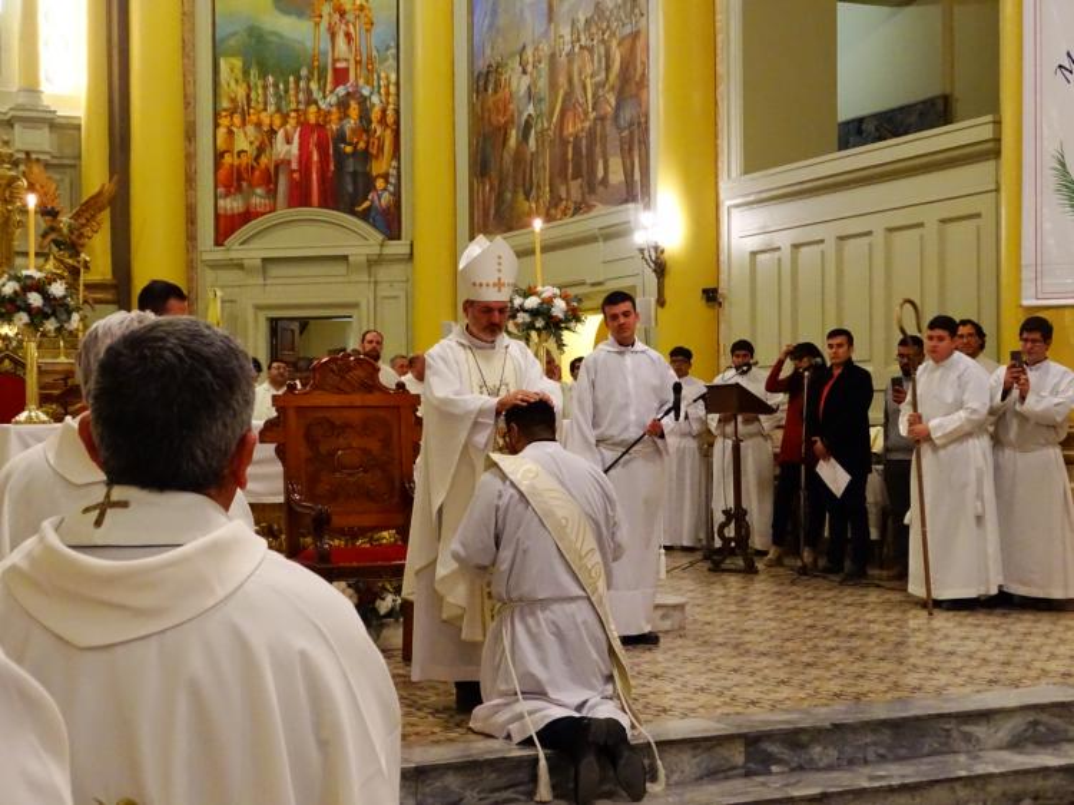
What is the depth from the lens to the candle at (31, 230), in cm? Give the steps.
Opposite edges: (31, 191), (31, 270)
Actual size across the view ≈ 41.5 cm
Apparent size = 270 - 191 = 79 px
Focal length ≈ 1470 px
Depth = focal length · actual size / apparent size = 1470 · 41.5 / 79 = 772.2 cm
